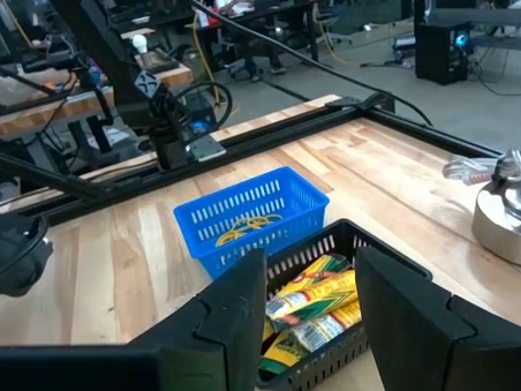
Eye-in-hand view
Q: Quick one: fingertip distance to the yellow packet at 282,355? I need it in cm. Format: JSON
A: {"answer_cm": 20.7}
Q: What lateral offset separates the black tray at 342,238 from the gripper's fingertips? I need it in cm. Format: JSON Positive means right.
A: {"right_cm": 4.8}
Q: If we only count the gripper's forward direction, how far is the black tray from the fingertips? I need it in cm. Format: JSON
A: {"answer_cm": 23.7}
